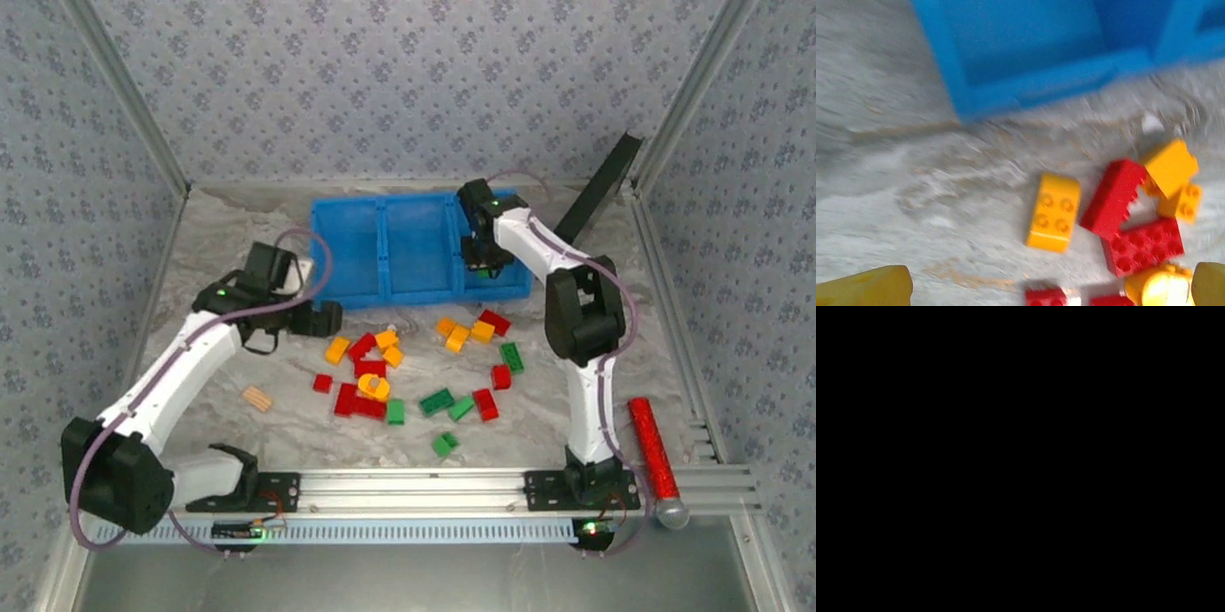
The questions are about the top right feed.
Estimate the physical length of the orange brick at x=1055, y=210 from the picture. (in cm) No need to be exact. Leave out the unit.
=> 6
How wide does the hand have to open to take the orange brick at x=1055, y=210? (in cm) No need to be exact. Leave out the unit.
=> 3
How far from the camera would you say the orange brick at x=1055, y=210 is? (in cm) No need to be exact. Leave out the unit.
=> 22
